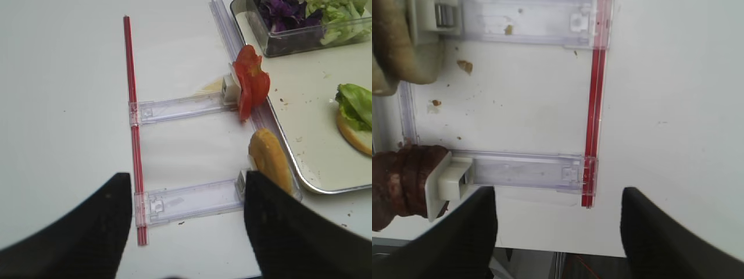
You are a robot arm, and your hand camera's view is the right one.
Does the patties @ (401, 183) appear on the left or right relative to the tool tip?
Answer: left
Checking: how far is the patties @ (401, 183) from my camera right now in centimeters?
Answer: ~21.2 cm
